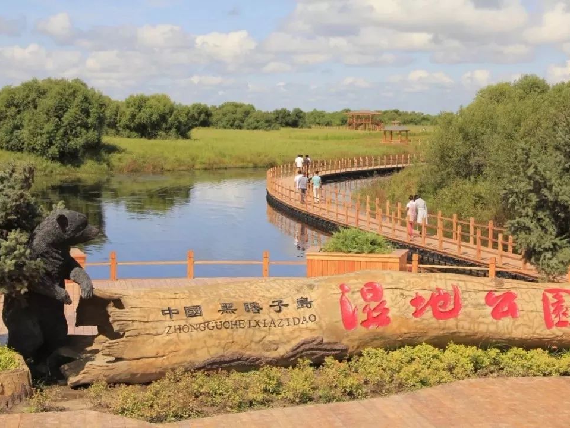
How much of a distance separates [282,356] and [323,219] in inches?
890

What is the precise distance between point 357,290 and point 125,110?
71.9 m

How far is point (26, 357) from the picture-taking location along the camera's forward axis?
964 centimetres

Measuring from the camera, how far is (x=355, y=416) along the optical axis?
848cm

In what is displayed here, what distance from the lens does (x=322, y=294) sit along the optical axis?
1032 centimetres

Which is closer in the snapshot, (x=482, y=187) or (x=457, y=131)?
(x=482, y=187)

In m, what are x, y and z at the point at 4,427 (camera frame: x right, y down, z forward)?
(-2.75, 2.09, 7.59)

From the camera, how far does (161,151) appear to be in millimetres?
64836

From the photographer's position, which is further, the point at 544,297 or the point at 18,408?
the point at 544,297

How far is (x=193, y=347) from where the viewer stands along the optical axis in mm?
9674

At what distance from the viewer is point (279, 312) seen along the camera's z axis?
10.1m

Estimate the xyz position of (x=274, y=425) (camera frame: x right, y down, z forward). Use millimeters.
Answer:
(-107, 2250, 8196)

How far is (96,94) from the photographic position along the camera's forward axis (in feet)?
192

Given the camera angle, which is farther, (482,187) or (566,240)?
(482,187)

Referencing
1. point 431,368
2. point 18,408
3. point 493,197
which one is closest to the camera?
point 18,408

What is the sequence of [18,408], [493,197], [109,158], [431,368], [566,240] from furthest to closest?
[109,158] → [493,197] → [566,240] → [431,368] → [18,408]

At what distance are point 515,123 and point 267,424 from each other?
27.1 meters

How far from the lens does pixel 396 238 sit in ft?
84.1

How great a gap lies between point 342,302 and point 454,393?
1876mm

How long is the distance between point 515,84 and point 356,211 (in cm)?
2632

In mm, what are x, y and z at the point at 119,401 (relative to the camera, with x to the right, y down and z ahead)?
(-1854, 2093, 8632)

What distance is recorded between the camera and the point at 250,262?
53.7 feet

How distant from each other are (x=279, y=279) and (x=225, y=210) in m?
28.9
